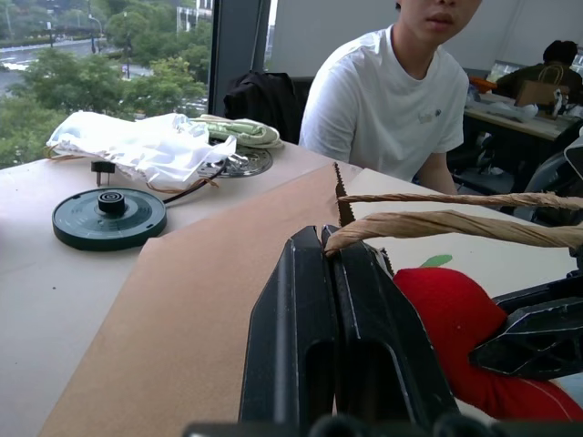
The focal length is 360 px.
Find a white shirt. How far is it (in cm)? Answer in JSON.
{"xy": [402, 90], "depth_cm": 83.7}
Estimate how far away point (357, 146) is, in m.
0.874
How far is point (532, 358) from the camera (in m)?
0.138
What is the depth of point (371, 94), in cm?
83.2
